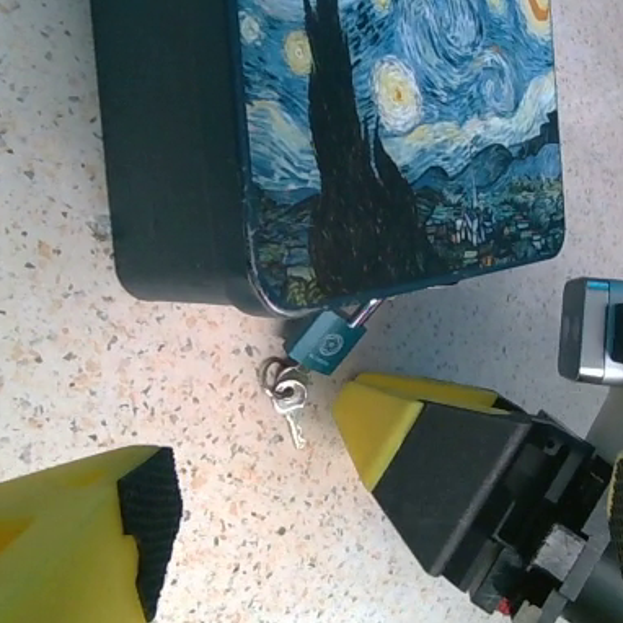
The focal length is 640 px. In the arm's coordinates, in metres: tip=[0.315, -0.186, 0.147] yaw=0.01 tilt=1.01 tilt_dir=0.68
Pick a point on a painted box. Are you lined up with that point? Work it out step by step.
Painted box: pixel (398, 70)
Going straight down, the gripper lands at: (17, 390)
Error right in the image ≈ 0.078 m
Error up in the image ≈ 0.098 m
Image right, in the arm's axes = (cos(yaw), sin(yaw)) = (cos(0.01), sin(0.01)) = (1.000, 0.010)
Image up, in the arm's axes = (-sin(yaw), cos(yaw)) = (-0.010, 1.000)
Move = error right · image right + error up · image up = 0.078 · (1.000, 0.010) + 0.098 · (-0.010, 1.000) = (0.077, 0.099) m
Target = tip + move = (0.315, -0.186) + (0.077, 0.099) = (0.392, -0.087) m
Length of the move = √(0.077² + 0.099²) = 0.125 m
Lined up (within 0.02 m)? 0.125 ≥ 0.02, so no
